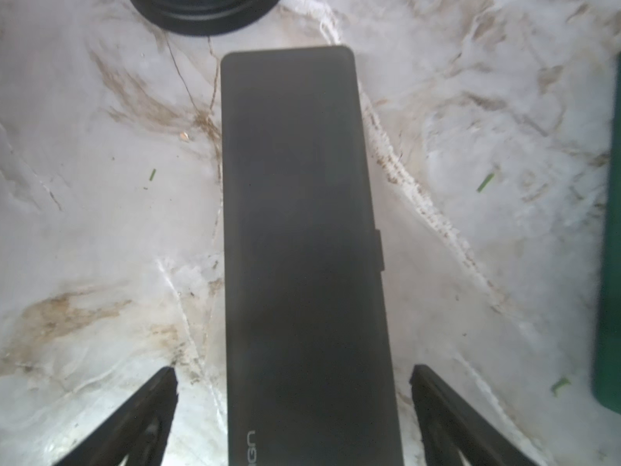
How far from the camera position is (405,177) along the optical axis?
14.9cm

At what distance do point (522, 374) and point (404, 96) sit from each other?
15.0cm

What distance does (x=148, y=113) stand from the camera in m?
0.15

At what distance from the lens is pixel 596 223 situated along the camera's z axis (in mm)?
150

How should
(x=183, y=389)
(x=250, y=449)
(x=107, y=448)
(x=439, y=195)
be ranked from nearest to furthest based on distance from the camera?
1. (x=107, y=448)
2. (x=250, y=449)
3. (x=183, y=389)
4. (x=439, y=195)

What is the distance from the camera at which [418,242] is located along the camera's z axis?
143 millimetres

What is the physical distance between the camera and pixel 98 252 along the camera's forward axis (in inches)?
5.26

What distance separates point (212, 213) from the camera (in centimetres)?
14.0

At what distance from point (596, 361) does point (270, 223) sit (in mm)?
170

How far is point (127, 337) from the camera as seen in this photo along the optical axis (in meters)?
0.13

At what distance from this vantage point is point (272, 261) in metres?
0.11

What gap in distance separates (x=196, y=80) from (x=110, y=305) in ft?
0.42

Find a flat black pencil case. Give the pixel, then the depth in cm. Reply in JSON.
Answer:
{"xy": [303, 241], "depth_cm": 11.6}

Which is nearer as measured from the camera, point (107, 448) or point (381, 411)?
point (107, 448)

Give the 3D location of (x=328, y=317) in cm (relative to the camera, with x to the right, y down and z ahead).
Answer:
(0.7, 3.3, 11.1)

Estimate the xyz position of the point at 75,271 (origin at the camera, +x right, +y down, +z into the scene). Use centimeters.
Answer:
(-12.5, 1.9, 13.1)

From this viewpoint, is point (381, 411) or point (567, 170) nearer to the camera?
point (381, 411)

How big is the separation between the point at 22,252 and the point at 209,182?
10.6 centimetres
